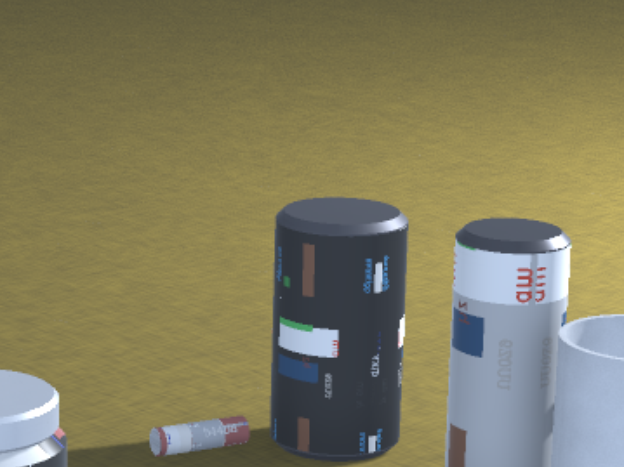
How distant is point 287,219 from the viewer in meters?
1.154

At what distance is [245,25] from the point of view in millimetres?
2506

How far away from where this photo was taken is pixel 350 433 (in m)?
1.162

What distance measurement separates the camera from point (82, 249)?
5.130 feet

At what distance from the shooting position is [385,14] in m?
2.601

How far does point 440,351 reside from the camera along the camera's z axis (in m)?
1.359

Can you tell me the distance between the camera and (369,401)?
3.811ft

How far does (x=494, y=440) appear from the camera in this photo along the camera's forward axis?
1.087 m

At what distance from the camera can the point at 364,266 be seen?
1.143 meters
